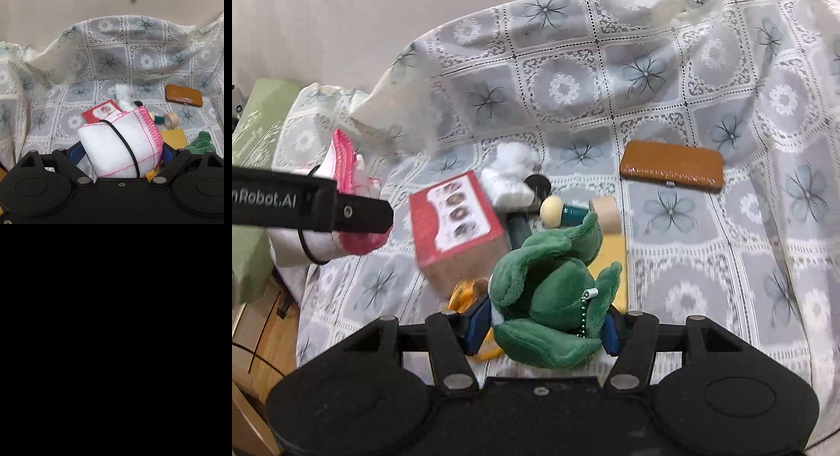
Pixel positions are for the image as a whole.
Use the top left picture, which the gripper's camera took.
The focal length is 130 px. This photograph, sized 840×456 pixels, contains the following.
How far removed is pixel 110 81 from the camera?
0.472 metres

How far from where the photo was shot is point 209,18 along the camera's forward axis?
268 mm

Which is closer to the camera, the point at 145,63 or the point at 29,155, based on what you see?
the point at 29,155

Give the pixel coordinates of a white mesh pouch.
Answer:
[119, 144]

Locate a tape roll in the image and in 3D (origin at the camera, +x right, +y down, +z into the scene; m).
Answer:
(170,119), at (0.162, 0.021, 0.328)

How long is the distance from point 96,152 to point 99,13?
0.397 m

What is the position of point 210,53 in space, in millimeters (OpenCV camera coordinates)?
(352, -217, 327)

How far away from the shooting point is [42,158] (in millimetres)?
82

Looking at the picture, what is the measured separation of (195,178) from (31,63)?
494mm

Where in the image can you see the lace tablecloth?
(138, 60)

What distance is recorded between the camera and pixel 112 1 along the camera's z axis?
0.286 meters

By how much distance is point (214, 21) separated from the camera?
0.263 metres

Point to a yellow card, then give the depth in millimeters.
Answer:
(172, 139), 297 millimeters

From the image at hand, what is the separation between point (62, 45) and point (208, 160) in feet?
1.384

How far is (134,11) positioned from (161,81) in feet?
0.914

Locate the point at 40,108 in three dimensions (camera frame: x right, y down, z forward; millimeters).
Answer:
(-261, -13, 415)

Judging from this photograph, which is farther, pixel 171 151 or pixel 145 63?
pixel 145 63

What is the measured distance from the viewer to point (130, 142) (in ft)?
0.356

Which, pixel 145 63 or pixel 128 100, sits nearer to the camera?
pixel 128 100

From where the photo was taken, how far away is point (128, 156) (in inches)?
4.06

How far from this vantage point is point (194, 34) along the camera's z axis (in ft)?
1.085
